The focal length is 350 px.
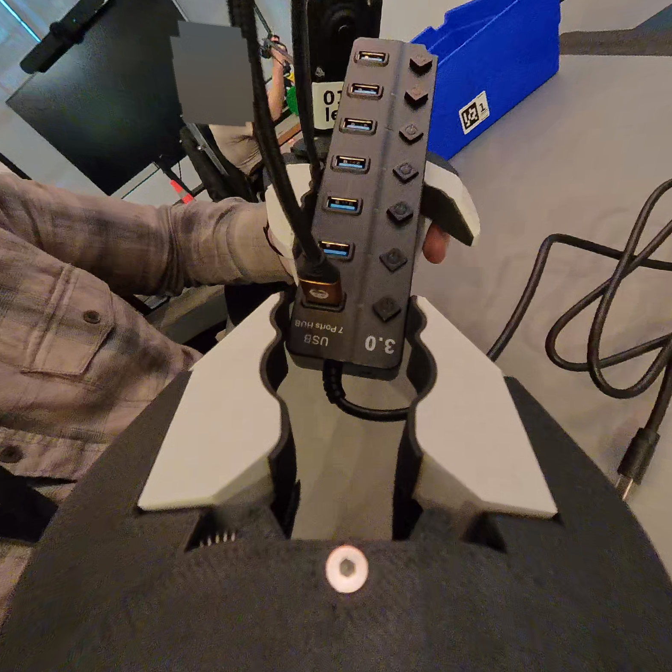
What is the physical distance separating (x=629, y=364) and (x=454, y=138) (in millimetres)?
358

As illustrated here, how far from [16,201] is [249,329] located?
35.7cm

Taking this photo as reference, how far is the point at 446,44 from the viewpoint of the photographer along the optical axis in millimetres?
543

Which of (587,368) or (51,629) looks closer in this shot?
(51,629)

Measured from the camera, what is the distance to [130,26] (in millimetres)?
2784

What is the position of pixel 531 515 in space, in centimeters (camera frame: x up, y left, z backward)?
(-3.2, -3.5, -6.0)

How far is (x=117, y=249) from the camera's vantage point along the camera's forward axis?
38.0 cm

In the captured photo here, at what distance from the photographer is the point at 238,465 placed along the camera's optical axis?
0.069 metres

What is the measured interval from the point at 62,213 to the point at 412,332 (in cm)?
38.8

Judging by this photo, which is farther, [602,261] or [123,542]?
[602,261]

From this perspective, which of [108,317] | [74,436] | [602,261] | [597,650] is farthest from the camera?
[108,317]

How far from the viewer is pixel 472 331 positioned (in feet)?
0.835

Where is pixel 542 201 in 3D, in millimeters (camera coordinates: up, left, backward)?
(120, -183, -299)

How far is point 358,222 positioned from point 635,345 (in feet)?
0.565

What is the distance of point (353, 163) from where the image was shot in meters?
0.150

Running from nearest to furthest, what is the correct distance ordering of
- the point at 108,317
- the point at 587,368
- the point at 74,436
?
the point at 587,368, the point at 74,436, the point at 108,317

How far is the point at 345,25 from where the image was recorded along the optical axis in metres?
0.194

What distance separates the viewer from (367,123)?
0.156 meters

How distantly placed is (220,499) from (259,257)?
340 millimetres

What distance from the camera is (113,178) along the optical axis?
3.465m

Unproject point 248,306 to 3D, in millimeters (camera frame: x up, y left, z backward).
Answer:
(41, 114, -452)

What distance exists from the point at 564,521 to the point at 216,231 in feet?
1.333
